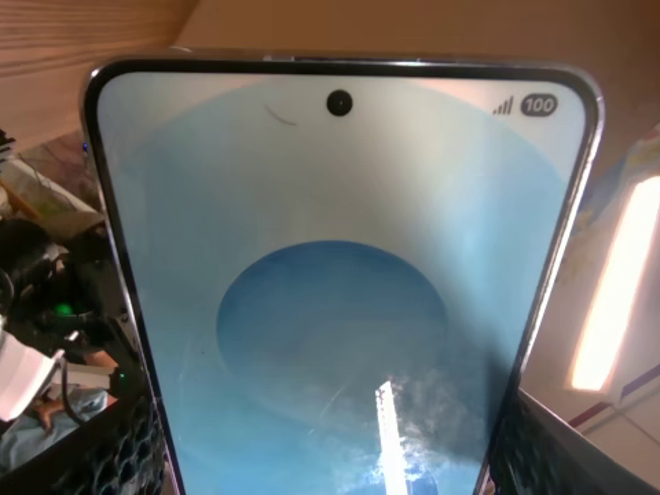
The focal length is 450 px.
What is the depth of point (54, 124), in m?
0.641
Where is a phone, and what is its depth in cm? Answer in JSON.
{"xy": [343, 193], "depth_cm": 6.6}
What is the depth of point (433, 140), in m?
0.062
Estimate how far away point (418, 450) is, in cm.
9.3
